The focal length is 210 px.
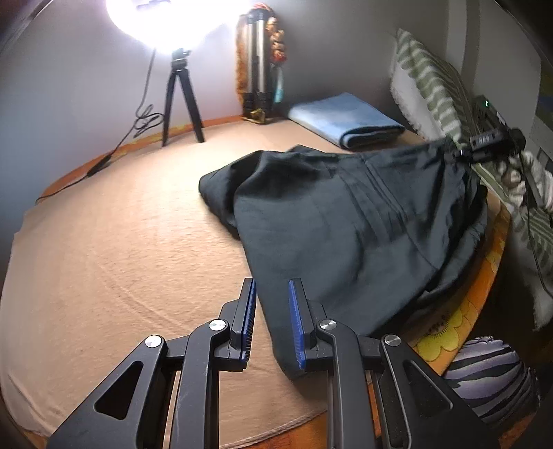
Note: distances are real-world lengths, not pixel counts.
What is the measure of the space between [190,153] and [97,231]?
8.67 inches

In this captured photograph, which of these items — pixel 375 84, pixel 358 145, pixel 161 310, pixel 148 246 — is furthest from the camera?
pixel 375 84

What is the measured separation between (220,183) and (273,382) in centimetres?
19.8

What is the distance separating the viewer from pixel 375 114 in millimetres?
461

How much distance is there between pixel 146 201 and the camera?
263 mm

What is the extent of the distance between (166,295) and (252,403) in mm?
120

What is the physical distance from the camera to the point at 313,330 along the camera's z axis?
0.074m

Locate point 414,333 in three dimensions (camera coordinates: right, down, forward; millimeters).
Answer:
(131, 97, 146)

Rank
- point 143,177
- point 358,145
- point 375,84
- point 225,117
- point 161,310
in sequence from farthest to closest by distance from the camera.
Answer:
point 375,84 → point 225,117 → point 358,145 → point 143,177 → point 161,310

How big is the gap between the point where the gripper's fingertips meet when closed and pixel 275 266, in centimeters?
4.4

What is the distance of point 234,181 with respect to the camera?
22.5 centimetres

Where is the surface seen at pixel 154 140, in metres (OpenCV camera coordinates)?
(-0.285, -0.215, 0.420)

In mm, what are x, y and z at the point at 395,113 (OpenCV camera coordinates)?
(495, -466, 651)

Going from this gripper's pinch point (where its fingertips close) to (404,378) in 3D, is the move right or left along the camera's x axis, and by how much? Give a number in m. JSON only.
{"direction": "right", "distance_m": 0.042}

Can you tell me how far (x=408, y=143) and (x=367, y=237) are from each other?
0.493 meters

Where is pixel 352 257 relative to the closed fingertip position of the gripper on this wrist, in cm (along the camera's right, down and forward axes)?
(6.8, -1.1, 3.9)

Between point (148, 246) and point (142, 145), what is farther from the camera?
point (142, 145)

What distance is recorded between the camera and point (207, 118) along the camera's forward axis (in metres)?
0.486

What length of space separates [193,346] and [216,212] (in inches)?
7.42

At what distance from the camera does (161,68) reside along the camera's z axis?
13.14 inches

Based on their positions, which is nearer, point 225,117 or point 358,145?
point 358,145

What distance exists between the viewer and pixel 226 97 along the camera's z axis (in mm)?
464

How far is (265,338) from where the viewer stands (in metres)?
0.152

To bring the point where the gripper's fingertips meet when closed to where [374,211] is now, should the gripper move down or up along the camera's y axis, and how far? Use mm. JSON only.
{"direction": "up", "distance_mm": 54}

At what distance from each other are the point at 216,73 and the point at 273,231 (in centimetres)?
46.3

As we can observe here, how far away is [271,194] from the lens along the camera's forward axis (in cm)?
22.0

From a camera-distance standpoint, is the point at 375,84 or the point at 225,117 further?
the point at 375,84
